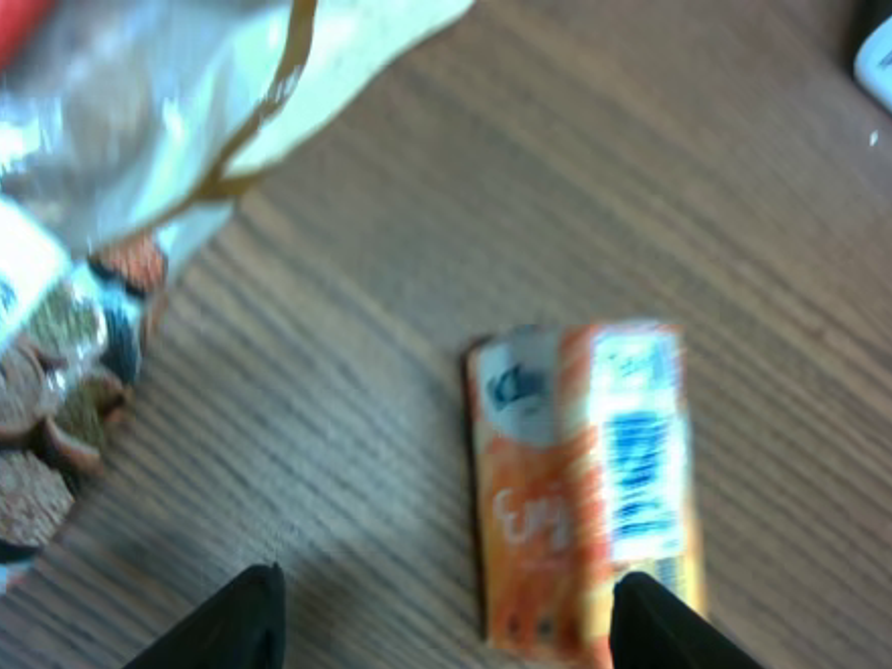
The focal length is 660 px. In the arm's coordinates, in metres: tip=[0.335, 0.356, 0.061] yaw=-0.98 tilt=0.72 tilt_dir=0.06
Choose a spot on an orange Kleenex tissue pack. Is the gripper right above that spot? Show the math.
Orange Kleenex tissue pack: at (592, 449)
Where the gripper would land: (339, 555)
Gap right in the image ≈ 0.040 m
Gap up in the image ≈ 0.024 m
Image right, in the arm's axes = (cos(yaw), sin(yaw)) = (cos(-0.98), sin(-0.98)) = (0.557, -0.830)
Image up, in the arm's axes = (-sin(yaw), cos(yaw)) = (0.830, 0.557)
Move = gap right · image right + gap up · image up = 0.040 · (0.557, -0.830) + 0.024 · (0.830, 0.557) = (0.042, -0.020) m
Goal = tip + move = (0.335, 0.356) + (0.042, -0.020) = (0.377, 0.336) m
Distance to move = √(0.042² + (-0.020)²) = 0.047 m
Lined up (within 0.02 m)? 0.047 ≥ 0.02, so no
